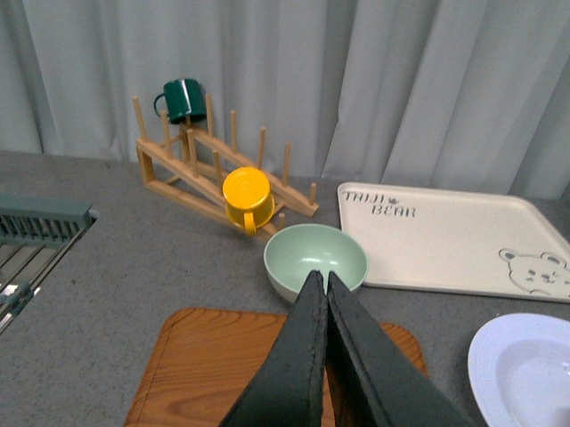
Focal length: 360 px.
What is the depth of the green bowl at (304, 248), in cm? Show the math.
Real size ≈ 13.4 cm
Opposite edges: (266, 268), (363, 251)
Size in pixels = sqrt((363 - 266)^2 + (268 - 251)^2) = 98 px
Distance from the camera = focal length * real size / size in pixels = 360 * 13.4 / 98 = 49.2 cm
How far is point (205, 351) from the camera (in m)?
0.39
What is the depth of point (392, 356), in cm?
6.8
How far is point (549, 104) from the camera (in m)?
0.66
